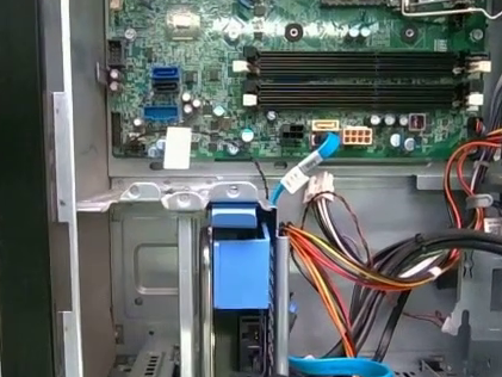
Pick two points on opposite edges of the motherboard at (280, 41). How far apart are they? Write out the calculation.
Real span ≈ 24.5 cm
Endpoints: (107, 41), (484, 41)
Span in the image = 484 − 107 = 377 px
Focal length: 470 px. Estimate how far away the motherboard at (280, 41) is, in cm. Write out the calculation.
Depth = focal length × real span / span in the image = 470 × 24.5 / 377 = 30.5 cm
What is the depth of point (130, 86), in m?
0.308
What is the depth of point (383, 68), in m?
0.304
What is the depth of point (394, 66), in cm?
30.4
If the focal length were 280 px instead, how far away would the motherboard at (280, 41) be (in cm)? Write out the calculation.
Depth = focal length × real span / span in the image = 280 × 24.5 / 377 = 18.2 cm
